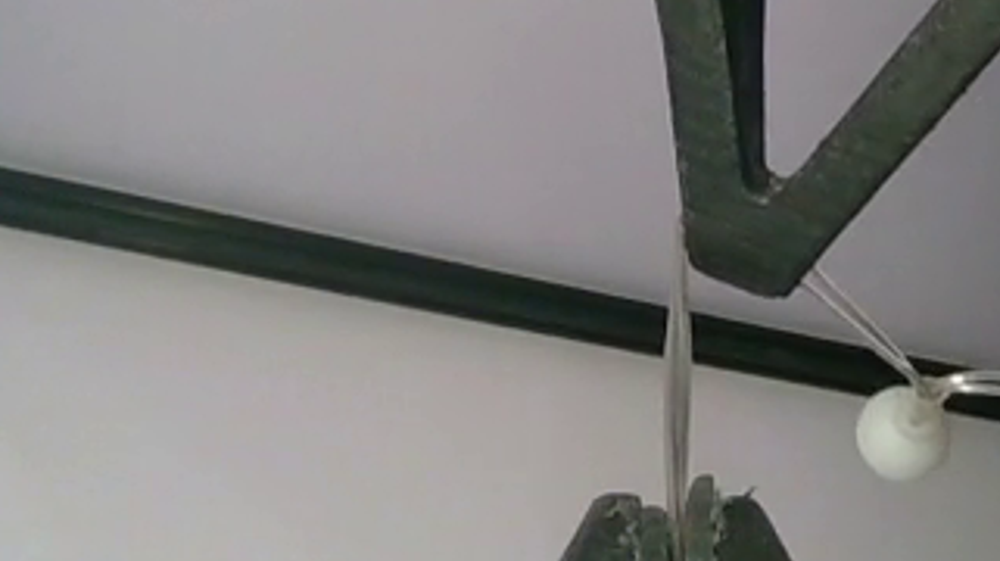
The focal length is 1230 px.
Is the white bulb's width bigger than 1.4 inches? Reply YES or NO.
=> NO
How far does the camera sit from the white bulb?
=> 7.5 inches
